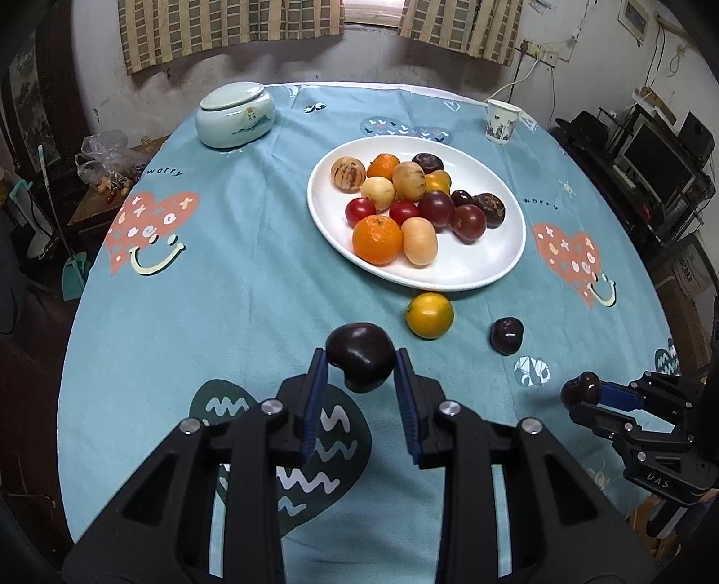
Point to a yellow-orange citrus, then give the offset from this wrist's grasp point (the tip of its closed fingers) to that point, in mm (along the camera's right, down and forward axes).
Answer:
[428, 314], offset (55, -11, 84)

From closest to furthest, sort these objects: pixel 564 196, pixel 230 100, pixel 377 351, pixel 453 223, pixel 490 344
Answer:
pixel 377 351 → pixel 490 344 → pixel 453 223 → pixel 230 100 → pixel 564 196

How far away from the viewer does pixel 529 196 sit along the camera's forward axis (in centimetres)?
37.1

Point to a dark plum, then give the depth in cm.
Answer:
[359,356], 11.1 cm

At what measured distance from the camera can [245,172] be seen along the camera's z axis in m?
0.33

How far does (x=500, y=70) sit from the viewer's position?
0.80 m

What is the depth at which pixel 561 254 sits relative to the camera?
0.31 m

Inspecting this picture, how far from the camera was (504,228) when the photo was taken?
0.30m

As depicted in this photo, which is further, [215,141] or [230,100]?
[215,141]

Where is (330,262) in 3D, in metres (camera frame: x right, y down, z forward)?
(-0.028, -0.022, 0.264)

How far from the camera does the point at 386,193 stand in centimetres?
27.7

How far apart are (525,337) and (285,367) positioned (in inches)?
9.18

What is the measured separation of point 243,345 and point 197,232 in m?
0.15

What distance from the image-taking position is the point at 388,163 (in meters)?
0.29

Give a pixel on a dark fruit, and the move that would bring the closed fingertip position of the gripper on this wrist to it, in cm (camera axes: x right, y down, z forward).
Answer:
(506, 335), offset (13.3, 1.0, 9.0)

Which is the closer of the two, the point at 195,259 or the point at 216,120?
the point at 195,259

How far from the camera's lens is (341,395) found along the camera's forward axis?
201 millimetres

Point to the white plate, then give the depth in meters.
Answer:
(485,265), 0.270 meters

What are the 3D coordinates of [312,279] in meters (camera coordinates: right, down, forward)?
(-0.043, -0.006, 0.254)

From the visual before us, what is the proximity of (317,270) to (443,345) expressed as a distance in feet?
0.44

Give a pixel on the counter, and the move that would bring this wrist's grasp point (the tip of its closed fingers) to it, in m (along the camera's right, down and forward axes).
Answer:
(234, 287), offset (-0.116, -0.032, 0.109)

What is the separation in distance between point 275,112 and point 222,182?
177 millimetres
